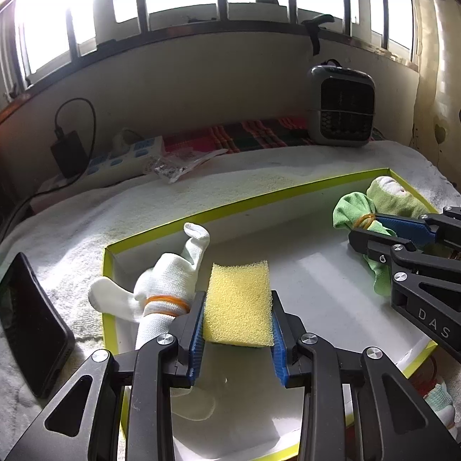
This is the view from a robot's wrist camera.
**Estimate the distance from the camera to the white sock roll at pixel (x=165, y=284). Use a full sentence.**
From the lens, the white sock roll at pixel (x=165, y=284) is about 11 centimetres away.

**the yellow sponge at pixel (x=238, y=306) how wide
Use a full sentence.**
The width of the yellow sponge at pixel (x=238, y=306) is 3 centimetres.

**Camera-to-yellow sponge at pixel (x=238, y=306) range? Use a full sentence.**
The yellow sponge at pixel (x=238, y=306) has a depth from the camera of 10 centimetres.

